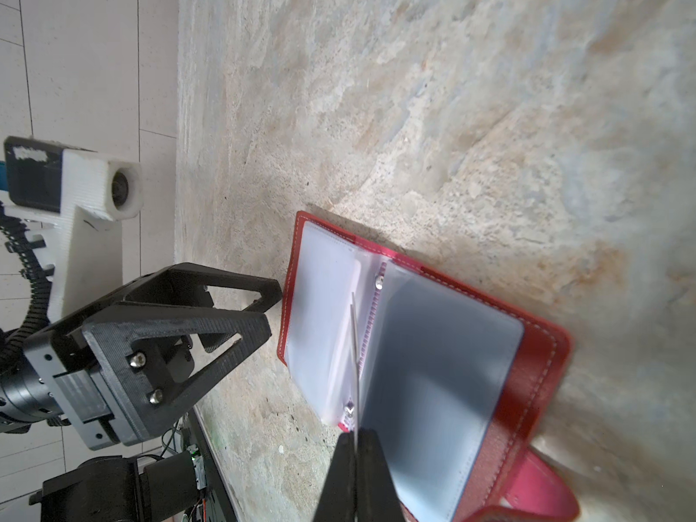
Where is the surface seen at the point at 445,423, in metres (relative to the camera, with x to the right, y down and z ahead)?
(0.039, 0.060, 0.111)

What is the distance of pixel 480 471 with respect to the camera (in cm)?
10.1

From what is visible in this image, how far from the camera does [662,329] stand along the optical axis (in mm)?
72

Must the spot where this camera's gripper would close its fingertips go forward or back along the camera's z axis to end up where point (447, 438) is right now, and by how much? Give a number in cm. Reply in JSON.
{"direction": "forward", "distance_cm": 2.0}

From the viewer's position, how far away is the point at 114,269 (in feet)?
0.673

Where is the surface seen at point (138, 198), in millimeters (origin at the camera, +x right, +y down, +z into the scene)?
(-137, -38, 200)

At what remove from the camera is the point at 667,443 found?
0.070 m

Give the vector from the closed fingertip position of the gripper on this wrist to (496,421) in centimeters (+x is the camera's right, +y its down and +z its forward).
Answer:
(5.0, -0.4, 0.7)

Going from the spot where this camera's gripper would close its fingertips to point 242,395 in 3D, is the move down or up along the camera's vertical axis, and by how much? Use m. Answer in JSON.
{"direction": "down", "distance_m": 0.073}

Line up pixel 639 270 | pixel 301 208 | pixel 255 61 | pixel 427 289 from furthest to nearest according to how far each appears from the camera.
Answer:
pixel 255 61 → pixel 301 208 → pixel 427 289 → pixel 639 270

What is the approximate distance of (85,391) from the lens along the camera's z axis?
0.155 meters

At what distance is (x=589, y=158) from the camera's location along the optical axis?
85mm

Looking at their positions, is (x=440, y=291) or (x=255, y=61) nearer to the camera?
(x=440, y=291)

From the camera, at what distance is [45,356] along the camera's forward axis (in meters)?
0.150

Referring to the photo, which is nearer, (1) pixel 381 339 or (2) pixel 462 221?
(2) pixel 462 221

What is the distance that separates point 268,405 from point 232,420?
102 millimetres

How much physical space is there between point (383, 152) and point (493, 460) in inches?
5.14

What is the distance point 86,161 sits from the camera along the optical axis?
0.169 metres

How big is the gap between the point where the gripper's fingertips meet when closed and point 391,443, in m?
0.050

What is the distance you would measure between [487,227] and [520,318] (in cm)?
3.2

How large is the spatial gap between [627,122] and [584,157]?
11mm

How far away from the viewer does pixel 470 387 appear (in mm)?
104

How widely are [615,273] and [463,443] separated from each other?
0.242ft

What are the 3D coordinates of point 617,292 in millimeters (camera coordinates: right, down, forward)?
(75, 8, 79)

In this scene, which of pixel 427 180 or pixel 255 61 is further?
pixel 255 61

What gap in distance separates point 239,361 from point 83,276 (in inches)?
4.15

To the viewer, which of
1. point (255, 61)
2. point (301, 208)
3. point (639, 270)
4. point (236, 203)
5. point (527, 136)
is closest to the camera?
point (639, 270)
